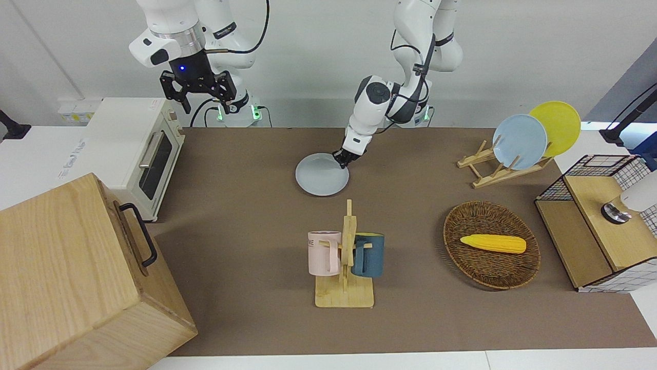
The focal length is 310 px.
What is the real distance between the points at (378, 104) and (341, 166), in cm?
33.0
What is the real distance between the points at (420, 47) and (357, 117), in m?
0.258
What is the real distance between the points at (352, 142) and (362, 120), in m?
0.074
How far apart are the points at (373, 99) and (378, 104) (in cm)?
1.8
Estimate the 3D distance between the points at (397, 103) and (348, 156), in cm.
24.1
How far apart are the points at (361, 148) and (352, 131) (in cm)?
5.8
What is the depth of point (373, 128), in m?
0.927
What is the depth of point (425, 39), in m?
0.861
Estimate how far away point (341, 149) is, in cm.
103.8
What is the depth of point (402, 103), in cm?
91.4
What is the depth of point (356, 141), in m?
0.933
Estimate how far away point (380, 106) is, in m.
0.844
